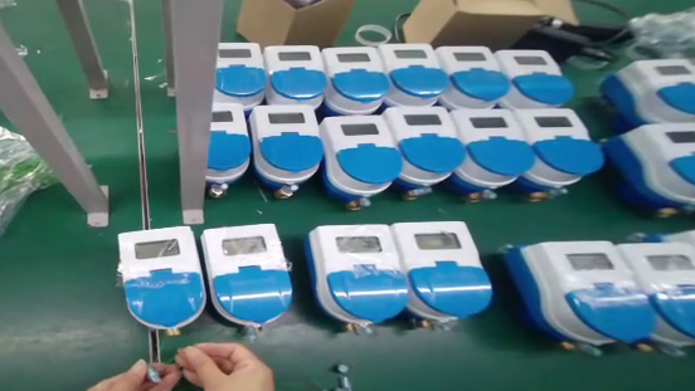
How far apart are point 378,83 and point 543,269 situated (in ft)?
1.30

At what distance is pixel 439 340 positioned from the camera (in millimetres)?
584

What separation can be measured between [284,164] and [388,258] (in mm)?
200

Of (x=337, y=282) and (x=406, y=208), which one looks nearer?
(x=337, y=282)

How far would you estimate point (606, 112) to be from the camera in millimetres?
950

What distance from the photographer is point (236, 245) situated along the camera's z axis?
0.45 metres

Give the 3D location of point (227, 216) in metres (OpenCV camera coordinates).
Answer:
(-0.169, 0.042, 0.578)

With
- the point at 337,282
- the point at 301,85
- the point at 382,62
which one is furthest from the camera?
the point at 382,62

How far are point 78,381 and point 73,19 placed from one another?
0.64m

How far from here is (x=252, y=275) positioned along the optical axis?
17.25 inches

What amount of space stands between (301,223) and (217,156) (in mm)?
180

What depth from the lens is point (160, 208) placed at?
55.6cm

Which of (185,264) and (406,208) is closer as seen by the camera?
(185,264)

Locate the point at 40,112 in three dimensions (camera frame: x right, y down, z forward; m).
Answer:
(-0.242, -0.094, 0.273)

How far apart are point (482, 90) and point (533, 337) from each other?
461mm

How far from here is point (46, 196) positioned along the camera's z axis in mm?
502

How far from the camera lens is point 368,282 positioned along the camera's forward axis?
0.48 metres

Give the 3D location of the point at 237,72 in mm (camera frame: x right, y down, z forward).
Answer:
(-160, -250, 605)

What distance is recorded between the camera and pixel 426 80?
0.71 metres

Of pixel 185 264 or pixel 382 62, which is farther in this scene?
pixel 382 62

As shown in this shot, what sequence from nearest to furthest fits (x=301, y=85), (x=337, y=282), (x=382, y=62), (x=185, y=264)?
1. (x=185, y=264)
2. (x=337, y=282)
3. (x=301, y=85)
4. (x=382, y=62)

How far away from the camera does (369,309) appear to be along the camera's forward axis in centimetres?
46.8

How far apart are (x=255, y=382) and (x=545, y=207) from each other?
59.5cm
